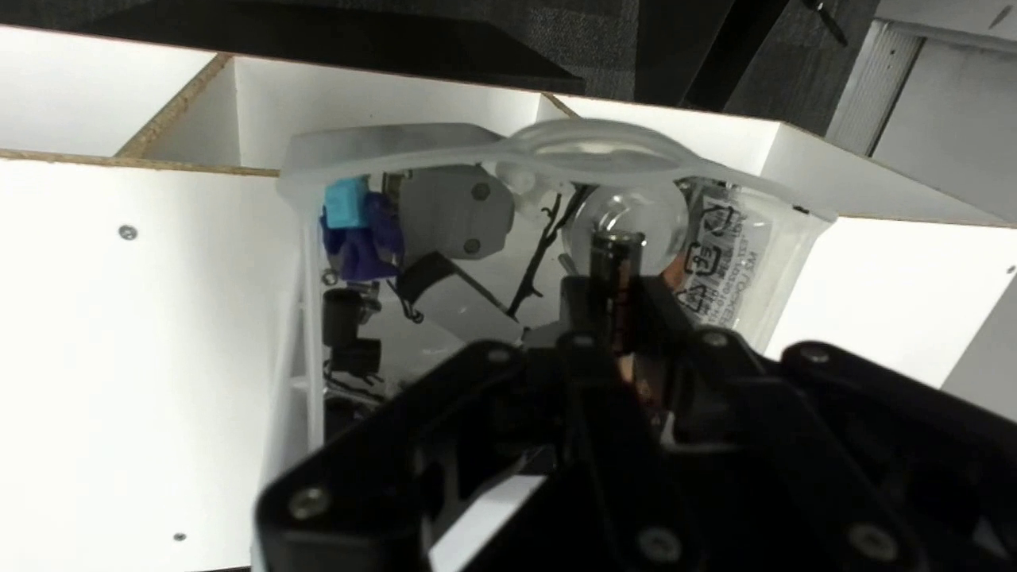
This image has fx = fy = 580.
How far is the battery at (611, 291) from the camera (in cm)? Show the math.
Physical size ≈ 1.2 cm
Edge pixels: (590, 289), (633, 294)
Size in the image = √((633 − 590)² + (294 − 289)²) = 43 px
Depth = focal length × physical size / size in the image = 580 × 1.2 / 43 = 16.2 cm
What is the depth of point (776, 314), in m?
0.19
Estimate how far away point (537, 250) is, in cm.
18.1
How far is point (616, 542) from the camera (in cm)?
6.8
